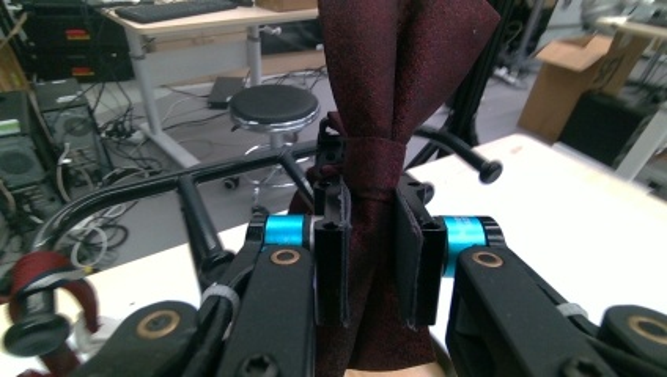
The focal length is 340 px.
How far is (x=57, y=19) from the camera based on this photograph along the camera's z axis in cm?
195.6

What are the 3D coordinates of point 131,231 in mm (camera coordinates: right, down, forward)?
(-730, 156, 1225)

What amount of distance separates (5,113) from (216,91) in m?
1.17

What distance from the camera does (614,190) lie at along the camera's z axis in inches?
20.18

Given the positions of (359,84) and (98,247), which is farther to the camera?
(98,247)

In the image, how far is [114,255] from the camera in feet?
3.73

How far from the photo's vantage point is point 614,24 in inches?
60.84

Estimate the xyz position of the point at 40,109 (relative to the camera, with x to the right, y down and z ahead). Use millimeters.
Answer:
(-1041, -282, 1200)

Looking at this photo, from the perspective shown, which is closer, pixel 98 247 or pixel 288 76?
pixel 98 247

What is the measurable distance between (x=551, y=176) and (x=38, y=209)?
1.50 m

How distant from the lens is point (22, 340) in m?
0.09

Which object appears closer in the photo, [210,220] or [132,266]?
[210,220]

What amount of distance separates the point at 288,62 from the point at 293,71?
0.08m

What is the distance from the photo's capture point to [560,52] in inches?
73.07

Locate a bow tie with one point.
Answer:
(394,95)

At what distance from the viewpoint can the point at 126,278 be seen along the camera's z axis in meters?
0.34

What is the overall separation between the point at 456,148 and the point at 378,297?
124 mm

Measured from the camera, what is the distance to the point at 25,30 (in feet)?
6.32
